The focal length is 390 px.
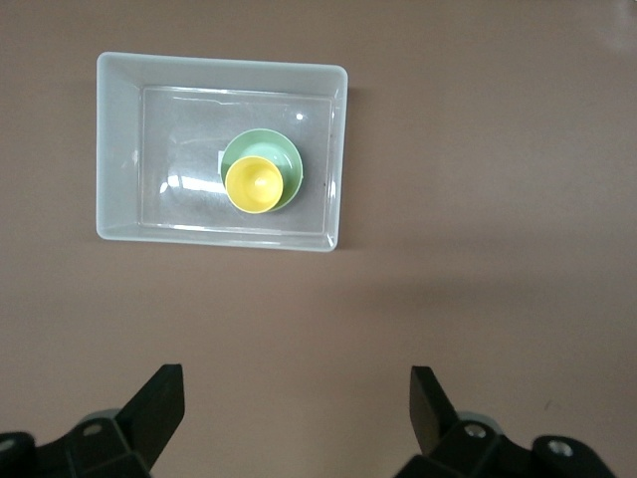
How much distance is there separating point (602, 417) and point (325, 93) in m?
0.693

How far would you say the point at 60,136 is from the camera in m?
0.585

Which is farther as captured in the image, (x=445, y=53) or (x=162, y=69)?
(x=445, y=53)

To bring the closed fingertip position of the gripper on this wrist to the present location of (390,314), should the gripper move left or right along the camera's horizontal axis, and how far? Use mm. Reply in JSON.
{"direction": "right", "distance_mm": 121}

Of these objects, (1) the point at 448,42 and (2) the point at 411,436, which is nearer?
(1) the point at 448,42

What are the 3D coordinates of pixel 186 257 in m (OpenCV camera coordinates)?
(-0.212, 0.022, 0.604)

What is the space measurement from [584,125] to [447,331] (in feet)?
1.265

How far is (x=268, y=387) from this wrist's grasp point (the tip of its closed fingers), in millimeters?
498

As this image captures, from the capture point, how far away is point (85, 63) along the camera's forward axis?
57.7 centimetres

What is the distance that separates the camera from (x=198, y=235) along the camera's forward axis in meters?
0.569

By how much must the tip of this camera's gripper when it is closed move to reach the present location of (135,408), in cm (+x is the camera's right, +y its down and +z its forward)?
(-4.7, -1.2, -4.7)

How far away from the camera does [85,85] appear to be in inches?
22.82

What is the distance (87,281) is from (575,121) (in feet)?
2.641

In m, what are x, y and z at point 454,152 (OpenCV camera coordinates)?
(0.206, -0.140, 0.596)

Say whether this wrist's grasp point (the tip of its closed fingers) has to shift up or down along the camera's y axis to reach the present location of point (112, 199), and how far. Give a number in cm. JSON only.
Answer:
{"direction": "up", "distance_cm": 12.2}

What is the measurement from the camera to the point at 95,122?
0.585 meters

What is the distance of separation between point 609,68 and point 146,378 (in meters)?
0.875

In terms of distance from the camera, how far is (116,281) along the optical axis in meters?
0.605

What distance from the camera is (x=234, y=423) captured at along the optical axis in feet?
2.065

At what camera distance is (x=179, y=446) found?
0.632 meters

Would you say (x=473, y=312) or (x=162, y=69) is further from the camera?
(x=473, y=312)

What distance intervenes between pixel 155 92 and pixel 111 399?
49.4 centimetres

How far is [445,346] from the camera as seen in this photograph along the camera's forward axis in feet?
2.043

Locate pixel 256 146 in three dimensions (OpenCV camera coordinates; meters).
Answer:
(-0.098, -0.145, 0.581)

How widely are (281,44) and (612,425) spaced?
32.19 inches
